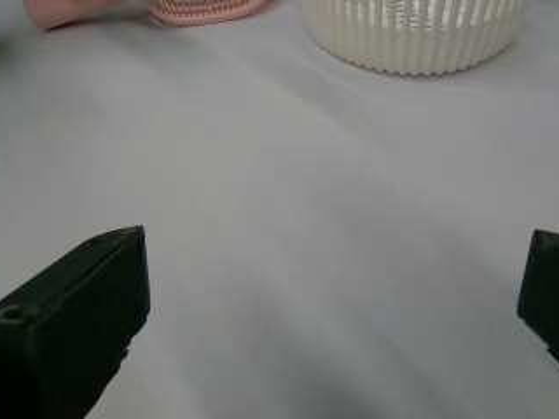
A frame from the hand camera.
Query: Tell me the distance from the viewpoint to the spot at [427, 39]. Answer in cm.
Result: The spot at [427, 39] sits about 20.4 cm away.
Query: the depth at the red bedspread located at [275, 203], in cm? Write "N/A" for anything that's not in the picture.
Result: N/A
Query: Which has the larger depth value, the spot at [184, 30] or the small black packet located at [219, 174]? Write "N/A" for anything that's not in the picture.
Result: N/A
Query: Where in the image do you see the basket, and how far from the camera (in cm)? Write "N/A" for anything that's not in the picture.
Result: [413, 30], 20.2 cm
